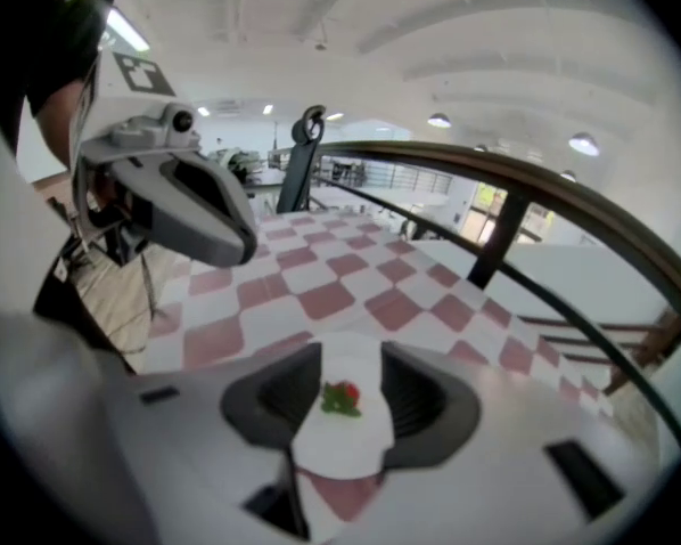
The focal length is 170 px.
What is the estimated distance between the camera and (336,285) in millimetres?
302

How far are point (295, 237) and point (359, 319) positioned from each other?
0.29 metres

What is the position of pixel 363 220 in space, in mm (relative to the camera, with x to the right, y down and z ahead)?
(83, -184, 586)

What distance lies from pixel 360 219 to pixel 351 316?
1.399 ft

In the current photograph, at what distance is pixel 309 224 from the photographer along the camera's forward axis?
520mm

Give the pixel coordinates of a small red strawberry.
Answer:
[344,397]

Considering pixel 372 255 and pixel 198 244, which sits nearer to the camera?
pixel 198 244

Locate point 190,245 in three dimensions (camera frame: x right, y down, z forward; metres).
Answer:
(-0.082, -0.013, 0.076)

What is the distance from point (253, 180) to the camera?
3.592 feet

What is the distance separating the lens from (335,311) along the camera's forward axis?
255mm

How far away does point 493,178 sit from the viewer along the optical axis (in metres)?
0.28

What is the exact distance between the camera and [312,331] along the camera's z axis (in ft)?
0.74

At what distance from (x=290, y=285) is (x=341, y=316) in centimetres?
10.5

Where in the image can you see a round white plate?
(346, 446)

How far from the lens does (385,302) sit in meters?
0.28

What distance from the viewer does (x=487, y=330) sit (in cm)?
23.2

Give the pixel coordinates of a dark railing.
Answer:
[514,189]

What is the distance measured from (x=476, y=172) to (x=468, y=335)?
37.8cm

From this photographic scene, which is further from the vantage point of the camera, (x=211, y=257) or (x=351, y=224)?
(x=351, y=224)

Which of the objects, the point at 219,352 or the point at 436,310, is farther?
the point at 436,310
